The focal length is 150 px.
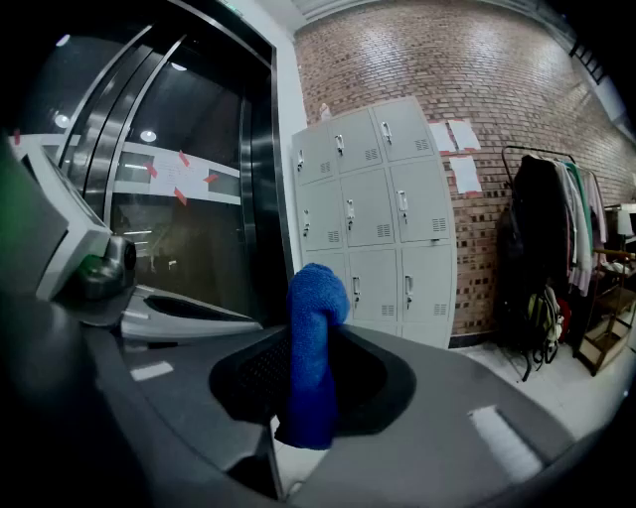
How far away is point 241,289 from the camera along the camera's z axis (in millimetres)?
858

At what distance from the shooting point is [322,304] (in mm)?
85

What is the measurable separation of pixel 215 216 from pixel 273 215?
34.4cm

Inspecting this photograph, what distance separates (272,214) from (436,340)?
1225 mm

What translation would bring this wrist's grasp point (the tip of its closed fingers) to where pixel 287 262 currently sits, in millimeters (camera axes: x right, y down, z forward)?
(-178, 11, 790)

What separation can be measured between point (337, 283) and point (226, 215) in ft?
3.06

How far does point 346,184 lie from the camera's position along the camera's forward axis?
84.3 centimetres

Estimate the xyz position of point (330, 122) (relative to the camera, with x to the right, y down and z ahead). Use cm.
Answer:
(8.4, -89.7, 84.7)

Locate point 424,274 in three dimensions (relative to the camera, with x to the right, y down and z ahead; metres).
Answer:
(0.550, 0.116, 0.676)

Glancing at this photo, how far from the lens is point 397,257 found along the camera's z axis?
739mm

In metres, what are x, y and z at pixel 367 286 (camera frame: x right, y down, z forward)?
(0.282, 0.198, 0.829)

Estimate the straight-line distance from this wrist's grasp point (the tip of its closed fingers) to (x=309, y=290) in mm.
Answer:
34

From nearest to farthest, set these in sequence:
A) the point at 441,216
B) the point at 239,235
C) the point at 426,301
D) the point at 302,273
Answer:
the point at 302,273 → the point at 441,216 → the point at 426,301 → the point at 239,235

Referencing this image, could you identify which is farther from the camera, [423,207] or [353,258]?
[353,258]

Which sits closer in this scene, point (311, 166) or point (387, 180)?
point (387, 180)

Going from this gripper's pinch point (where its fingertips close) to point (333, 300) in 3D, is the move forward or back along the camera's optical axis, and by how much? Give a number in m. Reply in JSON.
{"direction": "back", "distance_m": 0.018}

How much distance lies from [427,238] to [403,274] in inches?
8.76

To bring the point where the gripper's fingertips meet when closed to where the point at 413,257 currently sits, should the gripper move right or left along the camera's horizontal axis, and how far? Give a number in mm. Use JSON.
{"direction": "right", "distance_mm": 502}

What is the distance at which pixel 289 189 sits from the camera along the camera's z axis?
100.0 centimetres

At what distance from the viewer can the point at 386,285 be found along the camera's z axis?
776mm

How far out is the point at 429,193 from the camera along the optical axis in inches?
25.01

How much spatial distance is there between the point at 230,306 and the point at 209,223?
0.48m

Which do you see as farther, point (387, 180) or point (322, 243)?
point (322, 243)

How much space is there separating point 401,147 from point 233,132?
111.2 centimetres

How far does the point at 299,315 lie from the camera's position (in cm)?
8.3

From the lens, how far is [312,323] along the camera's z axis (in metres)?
0.08

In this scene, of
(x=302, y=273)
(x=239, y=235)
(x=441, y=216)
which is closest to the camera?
(x=302, y=273)
